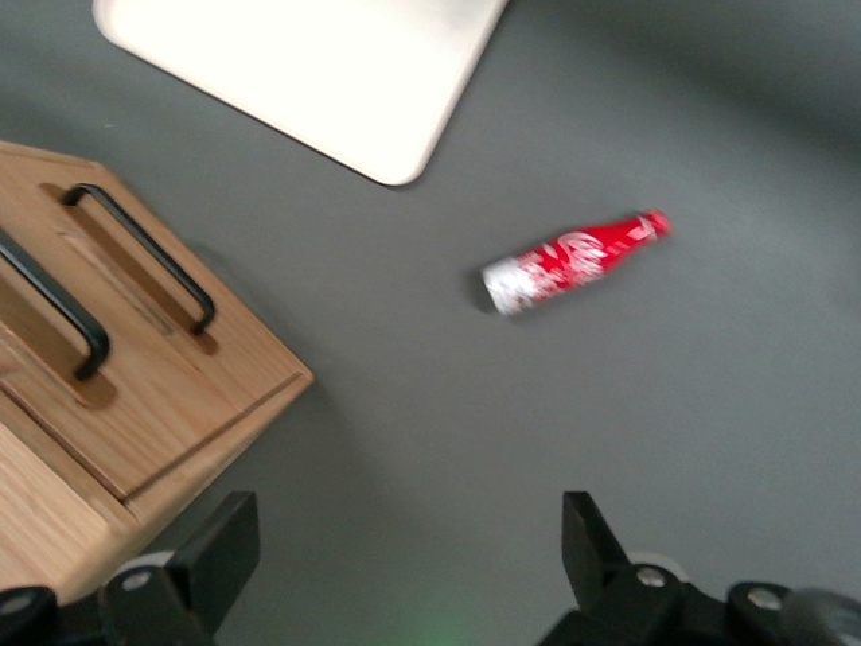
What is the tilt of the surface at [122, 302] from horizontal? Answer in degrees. 90°
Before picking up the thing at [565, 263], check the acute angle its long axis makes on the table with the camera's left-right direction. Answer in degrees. 24°
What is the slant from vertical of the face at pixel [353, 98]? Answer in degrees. 90°
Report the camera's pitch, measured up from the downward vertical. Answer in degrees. 11°
